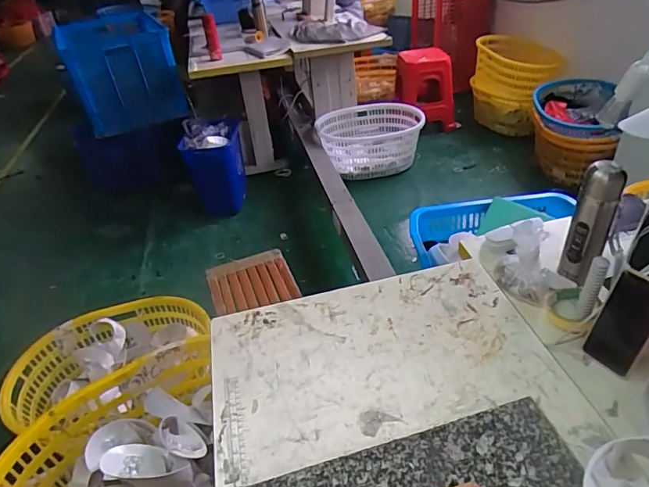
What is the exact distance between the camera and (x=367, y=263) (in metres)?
1.994

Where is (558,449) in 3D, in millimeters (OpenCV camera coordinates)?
(305, 267, 592)

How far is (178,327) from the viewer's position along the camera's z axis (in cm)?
167.4

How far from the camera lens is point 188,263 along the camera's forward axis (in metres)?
2.240

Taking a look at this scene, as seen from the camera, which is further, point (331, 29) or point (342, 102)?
point (342, 102)

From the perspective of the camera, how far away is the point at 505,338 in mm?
759

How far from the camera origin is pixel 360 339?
0.782 m

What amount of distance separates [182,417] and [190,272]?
1190 millimetres

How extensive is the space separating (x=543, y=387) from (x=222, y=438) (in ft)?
1.572

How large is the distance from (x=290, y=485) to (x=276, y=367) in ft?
0.642

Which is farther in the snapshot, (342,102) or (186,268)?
(342,102)

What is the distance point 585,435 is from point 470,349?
0.194 meters

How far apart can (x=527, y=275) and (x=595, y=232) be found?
0.138m

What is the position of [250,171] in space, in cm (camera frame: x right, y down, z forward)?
(-44.8, -44.0, 274.6)

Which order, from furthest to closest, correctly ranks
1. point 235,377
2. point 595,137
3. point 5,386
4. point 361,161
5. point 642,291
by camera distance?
1. point 361,161
2. point 595,137
3. point 5,386
4. point 642,291
5. point 235,377

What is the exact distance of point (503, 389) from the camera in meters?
0.684

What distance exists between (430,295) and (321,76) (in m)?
2.042

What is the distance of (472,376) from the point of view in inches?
27.89

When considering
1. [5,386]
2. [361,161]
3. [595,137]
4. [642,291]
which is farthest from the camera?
[361,161]

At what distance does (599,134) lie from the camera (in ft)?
7.123

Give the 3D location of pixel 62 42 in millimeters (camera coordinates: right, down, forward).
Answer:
(-1319, -1016, 2282)

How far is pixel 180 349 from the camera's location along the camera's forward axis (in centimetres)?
106.6

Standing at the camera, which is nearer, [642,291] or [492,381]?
[492,381]
